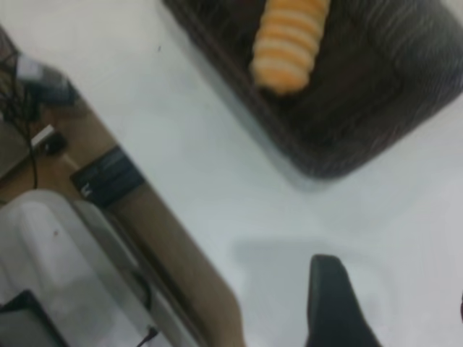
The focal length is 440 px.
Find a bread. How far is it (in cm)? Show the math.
Location: (290, 34)
Opposite edges: (257, 34), (318, 51)
Span in the image = sqrt((318 - 257)**2 + (51 - 34)**2) = 63 px
True span ~ 6.2 cm
Depth = focal length * true span / span in the image = 440 * 6.2 / 63 = 43.3 cm
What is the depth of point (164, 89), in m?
0.485
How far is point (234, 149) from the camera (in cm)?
47.1
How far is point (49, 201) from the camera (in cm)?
78.8
